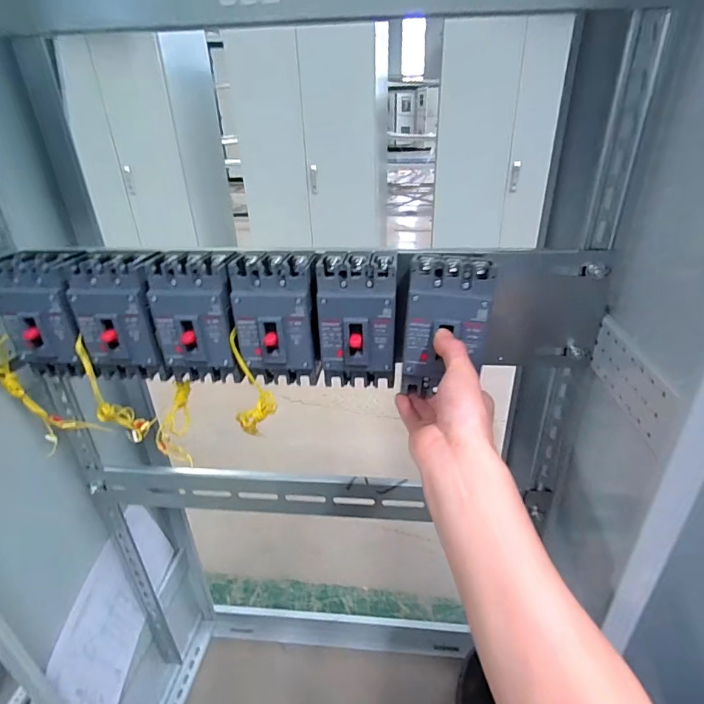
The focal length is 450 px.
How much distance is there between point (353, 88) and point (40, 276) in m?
2.15

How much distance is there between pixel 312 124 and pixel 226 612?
7.192 ft

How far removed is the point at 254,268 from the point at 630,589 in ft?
1.45

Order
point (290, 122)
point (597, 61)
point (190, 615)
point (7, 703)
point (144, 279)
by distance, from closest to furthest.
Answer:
1. point (144, 279)
2. point (597, 61)
3. point (7, 703)
4. point (190, 615)
5. point (290, 122)

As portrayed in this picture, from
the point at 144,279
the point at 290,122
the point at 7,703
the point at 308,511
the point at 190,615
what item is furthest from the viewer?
the point at 290,122

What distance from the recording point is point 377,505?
0.61 m

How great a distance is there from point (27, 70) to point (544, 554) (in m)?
0.78

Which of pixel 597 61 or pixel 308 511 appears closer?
pixel 597 61

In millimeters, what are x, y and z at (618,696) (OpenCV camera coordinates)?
(157, 203, 244)

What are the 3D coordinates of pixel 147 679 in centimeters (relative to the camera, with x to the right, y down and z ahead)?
(-38.3, 61.6, 80.6)

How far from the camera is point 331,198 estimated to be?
8.233 feet

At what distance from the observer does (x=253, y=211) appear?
2.65 m

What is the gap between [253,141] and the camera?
2.46 metres

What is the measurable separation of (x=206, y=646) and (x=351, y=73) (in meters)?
2.33

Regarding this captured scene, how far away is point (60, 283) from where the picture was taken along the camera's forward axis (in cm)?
46.2

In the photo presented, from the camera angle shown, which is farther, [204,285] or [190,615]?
[190,615]

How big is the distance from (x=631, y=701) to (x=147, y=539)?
0.78m

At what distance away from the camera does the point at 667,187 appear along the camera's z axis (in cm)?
42.8

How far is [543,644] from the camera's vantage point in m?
0.26

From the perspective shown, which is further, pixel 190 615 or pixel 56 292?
pixel 190 615

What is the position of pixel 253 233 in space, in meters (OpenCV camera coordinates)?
(-0.564, -0.670, 2.681)

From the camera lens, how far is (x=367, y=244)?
258.2cm

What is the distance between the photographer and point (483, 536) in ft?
0.94
